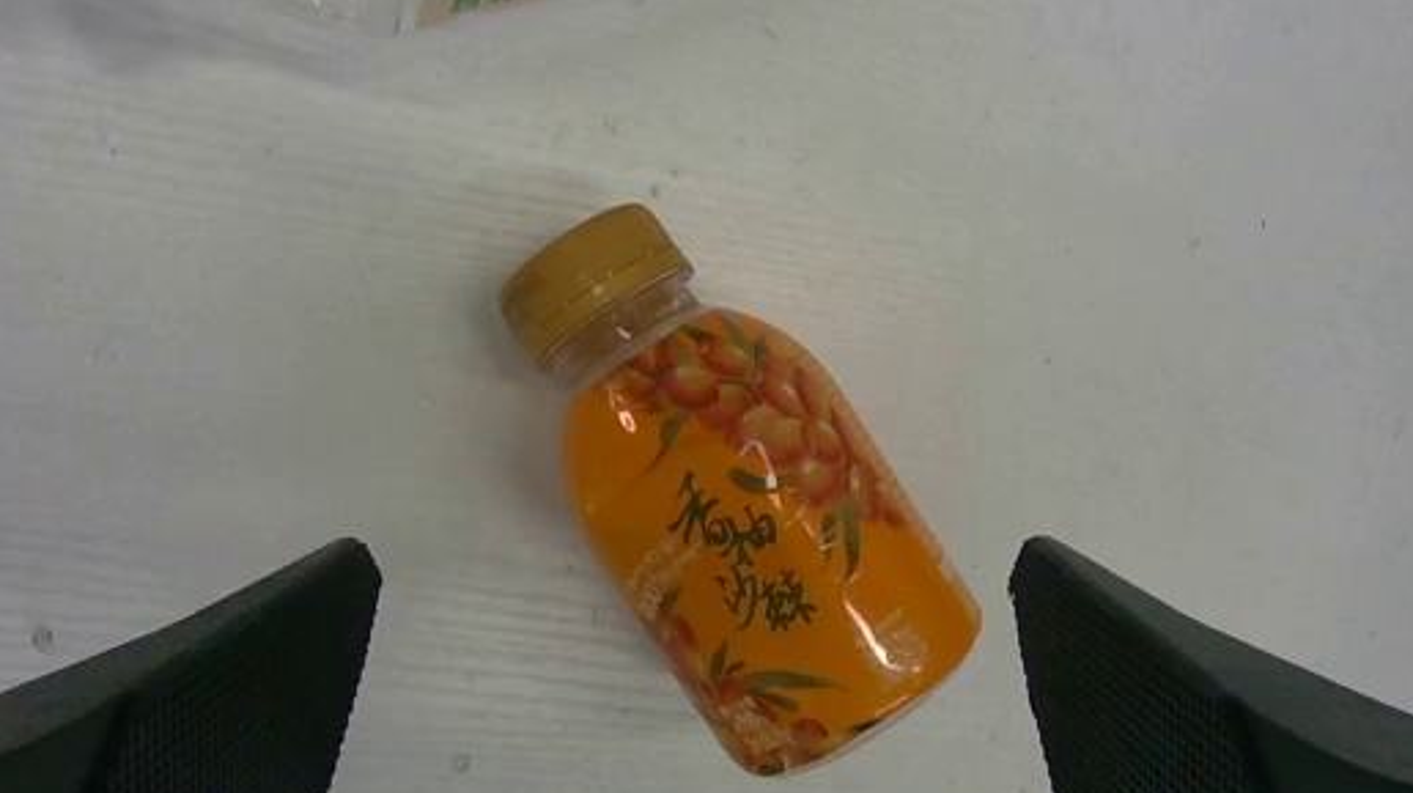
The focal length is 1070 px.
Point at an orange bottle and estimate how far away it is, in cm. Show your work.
Pixel: (750, 522)
Edges: (566, 237), (880, 726)
Span in pixels = √((880 − 566)² + (726 − 237)²) = 581 px
Real span ≈ 11.4 cm
Depth = focal length × real span ÷ span in pixels = 1070 × 11.4 ÷ 581 = 21.0 cm
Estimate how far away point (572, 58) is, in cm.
24.7
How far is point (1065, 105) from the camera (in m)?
0.29
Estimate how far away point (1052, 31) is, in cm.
28.8
